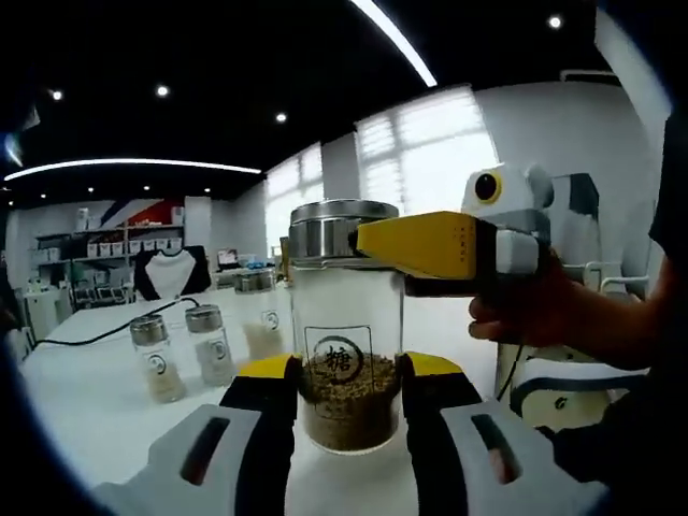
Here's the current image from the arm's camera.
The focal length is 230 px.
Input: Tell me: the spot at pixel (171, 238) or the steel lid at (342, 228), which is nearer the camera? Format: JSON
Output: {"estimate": "steel lid at (342, 228)"}
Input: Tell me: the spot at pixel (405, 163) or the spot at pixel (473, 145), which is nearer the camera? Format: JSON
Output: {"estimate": "spot at pixel (473, 145)"}
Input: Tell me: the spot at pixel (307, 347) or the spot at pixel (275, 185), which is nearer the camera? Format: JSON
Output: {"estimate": "spot at pixel (307, 347)"}
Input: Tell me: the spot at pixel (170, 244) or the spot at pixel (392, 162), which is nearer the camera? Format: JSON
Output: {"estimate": "spot at pixel (392, 162)"}
